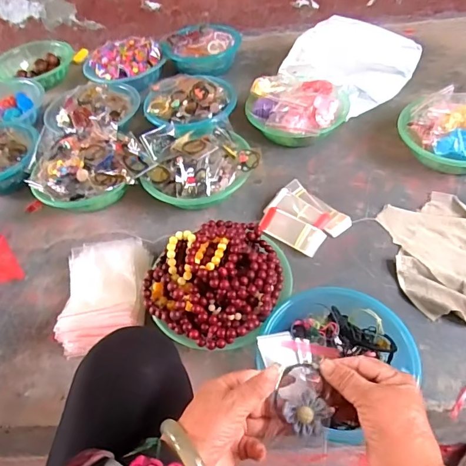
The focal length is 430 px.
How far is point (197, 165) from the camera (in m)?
0.89
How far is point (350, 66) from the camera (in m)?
1.10
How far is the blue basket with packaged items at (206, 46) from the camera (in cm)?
127.3
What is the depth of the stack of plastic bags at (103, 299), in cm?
77.6
